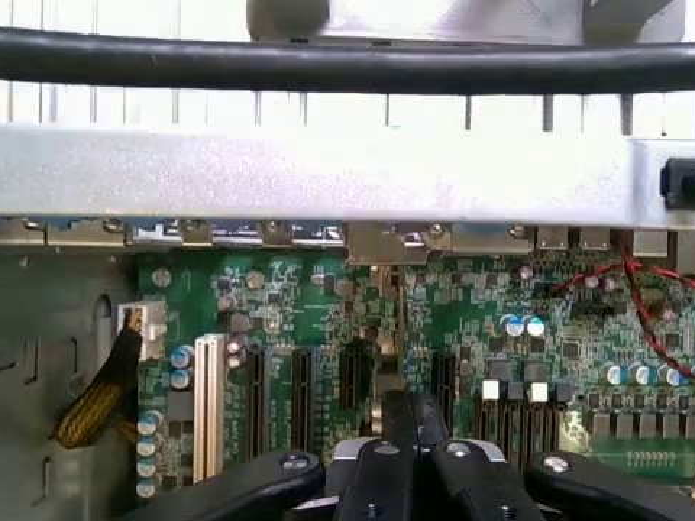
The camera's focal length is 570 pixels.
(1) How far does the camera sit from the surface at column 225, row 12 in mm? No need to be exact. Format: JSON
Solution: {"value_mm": 270}
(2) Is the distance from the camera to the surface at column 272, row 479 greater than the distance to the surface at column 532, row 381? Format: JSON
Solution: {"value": false}
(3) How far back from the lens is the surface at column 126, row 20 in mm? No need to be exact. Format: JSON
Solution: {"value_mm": 271}
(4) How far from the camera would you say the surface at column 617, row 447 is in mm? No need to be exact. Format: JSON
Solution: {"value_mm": 249}
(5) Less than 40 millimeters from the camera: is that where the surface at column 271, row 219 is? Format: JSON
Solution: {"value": false}
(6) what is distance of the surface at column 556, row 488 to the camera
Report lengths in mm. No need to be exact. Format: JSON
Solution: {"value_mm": 102}
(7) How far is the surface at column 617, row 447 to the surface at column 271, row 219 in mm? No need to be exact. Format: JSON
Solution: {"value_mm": 219}
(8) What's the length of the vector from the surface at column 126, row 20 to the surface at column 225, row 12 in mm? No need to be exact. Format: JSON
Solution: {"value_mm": 47}
